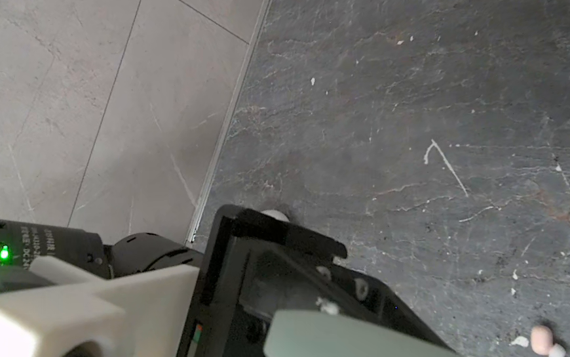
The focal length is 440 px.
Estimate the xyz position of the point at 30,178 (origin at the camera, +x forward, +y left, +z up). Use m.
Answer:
(0.610, 0.373, -0.001)

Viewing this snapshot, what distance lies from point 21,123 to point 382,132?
1.590 ft

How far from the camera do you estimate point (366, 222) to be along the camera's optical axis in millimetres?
516

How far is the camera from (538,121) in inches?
16.54

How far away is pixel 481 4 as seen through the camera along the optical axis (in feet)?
1.579

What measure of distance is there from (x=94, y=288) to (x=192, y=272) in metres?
0.047

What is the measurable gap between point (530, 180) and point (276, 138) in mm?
335

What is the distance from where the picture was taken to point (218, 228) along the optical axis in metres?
0.157

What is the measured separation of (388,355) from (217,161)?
66.7cm

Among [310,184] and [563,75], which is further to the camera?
[310,184]

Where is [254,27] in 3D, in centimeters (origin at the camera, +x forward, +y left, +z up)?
(81.2, 6.2, 25.9)

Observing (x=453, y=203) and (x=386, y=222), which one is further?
(x=386, y=222)

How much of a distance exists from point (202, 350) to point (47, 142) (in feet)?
1.903

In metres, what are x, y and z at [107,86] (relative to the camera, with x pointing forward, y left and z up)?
(0.657, 0.276, 0.132)

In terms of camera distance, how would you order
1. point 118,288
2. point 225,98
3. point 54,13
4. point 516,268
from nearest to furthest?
point 118,288 < point 516,268 < point 54,13 < point 225,98

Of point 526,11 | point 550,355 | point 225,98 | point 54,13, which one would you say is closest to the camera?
point 550,355

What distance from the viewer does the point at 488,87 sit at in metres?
0.457

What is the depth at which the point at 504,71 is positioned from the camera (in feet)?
1.475

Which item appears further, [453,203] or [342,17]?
[342,17]

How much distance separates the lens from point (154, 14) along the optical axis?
2.230 feet

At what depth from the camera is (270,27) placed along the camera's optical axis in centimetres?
71.1

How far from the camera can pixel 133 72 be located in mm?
678

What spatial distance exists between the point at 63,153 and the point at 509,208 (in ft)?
1.900
